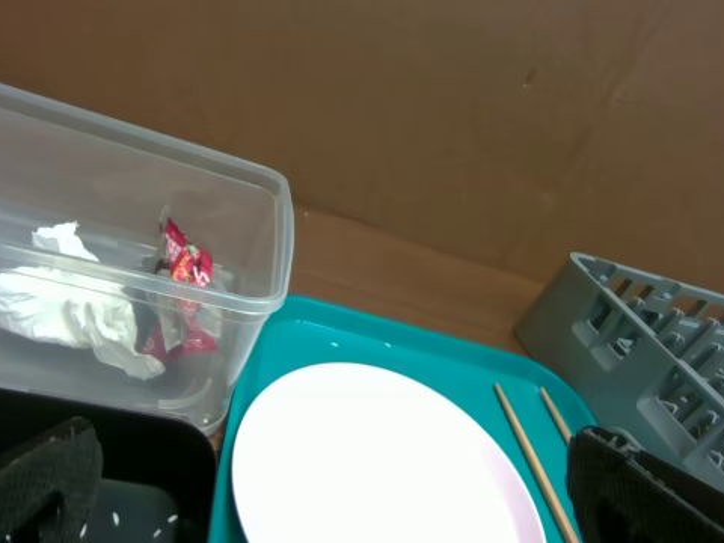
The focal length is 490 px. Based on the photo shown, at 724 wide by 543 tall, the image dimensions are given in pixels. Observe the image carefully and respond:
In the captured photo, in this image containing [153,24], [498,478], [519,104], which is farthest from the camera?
[519,104]

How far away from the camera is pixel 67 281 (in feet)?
0.782

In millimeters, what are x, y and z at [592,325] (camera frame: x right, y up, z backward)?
(213, -50, -464)

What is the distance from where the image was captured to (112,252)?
1.244 ft

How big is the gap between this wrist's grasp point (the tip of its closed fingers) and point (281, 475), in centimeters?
19.3

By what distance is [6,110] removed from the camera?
328 millimetres

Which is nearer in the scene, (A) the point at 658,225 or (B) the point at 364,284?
(B) the point at 364,284

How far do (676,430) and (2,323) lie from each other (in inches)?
17.97

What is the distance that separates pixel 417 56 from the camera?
535 millimetres

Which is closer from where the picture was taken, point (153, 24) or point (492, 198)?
point (153, 24)

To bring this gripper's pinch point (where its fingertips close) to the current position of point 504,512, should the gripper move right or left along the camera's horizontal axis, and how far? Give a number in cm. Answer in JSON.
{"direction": "right", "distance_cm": 9.3}

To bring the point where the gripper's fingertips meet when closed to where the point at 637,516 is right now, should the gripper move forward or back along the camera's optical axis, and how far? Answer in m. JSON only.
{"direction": "back", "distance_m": 0.017}

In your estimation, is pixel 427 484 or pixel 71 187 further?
pixel 71 187

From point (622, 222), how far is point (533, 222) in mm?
119

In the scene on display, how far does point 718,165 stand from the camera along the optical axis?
2.058ft

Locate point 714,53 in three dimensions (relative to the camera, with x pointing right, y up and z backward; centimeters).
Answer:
(38.8, 24.1, -55.8)

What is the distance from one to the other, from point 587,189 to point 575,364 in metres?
0.269

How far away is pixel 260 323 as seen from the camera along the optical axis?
0.239m

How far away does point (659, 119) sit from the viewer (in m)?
0.592

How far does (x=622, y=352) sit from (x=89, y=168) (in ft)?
1.504

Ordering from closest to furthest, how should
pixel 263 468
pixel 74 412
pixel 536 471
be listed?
pixel 74 412 → pixel 263 468 → pixel 536 471

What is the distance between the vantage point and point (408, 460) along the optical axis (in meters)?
0.315

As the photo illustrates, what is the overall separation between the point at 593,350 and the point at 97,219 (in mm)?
440

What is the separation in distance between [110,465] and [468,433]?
8.80 inches

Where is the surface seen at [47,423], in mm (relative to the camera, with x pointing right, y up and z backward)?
(-144, -69, -215)

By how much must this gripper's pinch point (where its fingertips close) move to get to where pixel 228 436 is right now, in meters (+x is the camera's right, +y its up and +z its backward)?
(-0.071, -0.061, -0.181)

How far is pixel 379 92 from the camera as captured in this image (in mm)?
551
